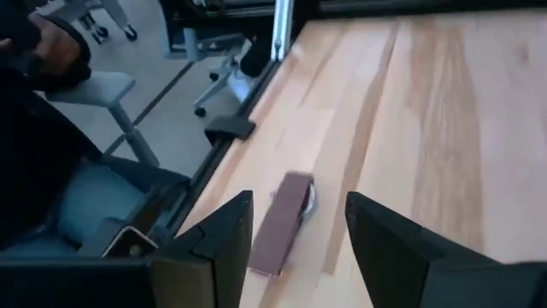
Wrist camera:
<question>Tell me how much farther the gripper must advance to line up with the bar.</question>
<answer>0.080 metres</answer>
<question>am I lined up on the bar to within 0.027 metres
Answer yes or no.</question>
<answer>no</answer>
